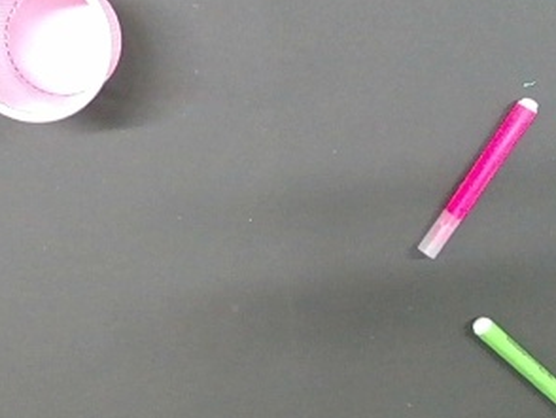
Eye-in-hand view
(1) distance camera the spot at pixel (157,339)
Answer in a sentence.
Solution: The spot at pixel (157,339) lies at roughly 22.2 in from the camera.
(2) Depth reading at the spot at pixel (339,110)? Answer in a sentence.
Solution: The camera sees the spot at pixel (339,110) at a depth of 21.0 in.
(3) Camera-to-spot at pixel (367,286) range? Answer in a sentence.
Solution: Seen from the camera, the spot at pixel (367,286) lies at a depth of 22.5 in.
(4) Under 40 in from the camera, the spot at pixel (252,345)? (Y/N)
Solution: Y
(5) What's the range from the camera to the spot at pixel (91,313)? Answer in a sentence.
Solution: Judging by eye, the spot at pixel (91,313) is 21.7 in from the camera.
